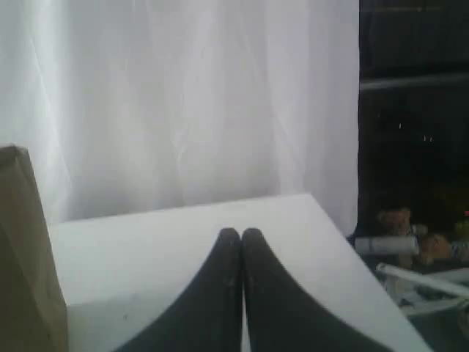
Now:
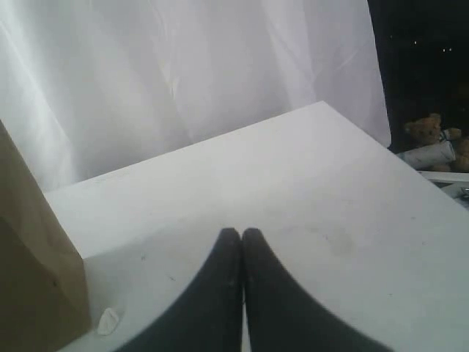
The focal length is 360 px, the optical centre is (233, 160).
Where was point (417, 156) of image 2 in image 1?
[384, 244]
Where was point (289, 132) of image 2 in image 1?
[274, 215]
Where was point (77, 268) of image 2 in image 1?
[64, 317]
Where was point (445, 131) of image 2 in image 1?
[413, 226]
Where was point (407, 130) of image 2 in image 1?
[379, 218]
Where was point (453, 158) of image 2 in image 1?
[417, 252]
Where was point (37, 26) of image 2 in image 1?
[70, 78]
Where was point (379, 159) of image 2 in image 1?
[350, 263]
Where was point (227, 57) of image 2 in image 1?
[232, 136]
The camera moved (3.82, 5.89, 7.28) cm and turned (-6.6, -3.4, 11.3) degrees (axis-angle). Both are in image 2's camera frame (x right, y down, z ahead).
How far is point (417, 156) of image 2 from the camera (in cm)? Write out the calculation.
Same point in image 1: (384, 244)
Lens distortion: small
Without the rotation = (384, 244) rotated by (6.6, 3.4, -11.3) degrees = (417, 170)
Disparity in y = 170 - 156 = 14 px
Pixels from centre = 170 - 160 = 10 px
Depth = (focal length * move down - pixels from centre * move ahead) / disparity = (360 * 5.89 - 10 * 7.28) / 14 = (2120.4 - 72.8) / 14 = 2047.6 / 14 = 146.3 cm
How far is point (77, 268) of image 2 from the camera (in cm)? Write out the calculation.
Same point in image 1: (64, 317)
Lens distortion: small
Without the rotation = (64, 317) rotated by (6.6, 3.4, -11.3) degrees = (124, 293)
Disparity in x = 124 - 77 = 47 px
Pixels from centre = 124 - 233 = -109 px
Depth = (focal length * move right - pixels from centre * move ahead) / disparity = (360 * 3.82 - (-109) * 7.28) / 47 = (1375.2 - (-793.52)) / 47 = 2168.72 / 47 = 46.1 cm
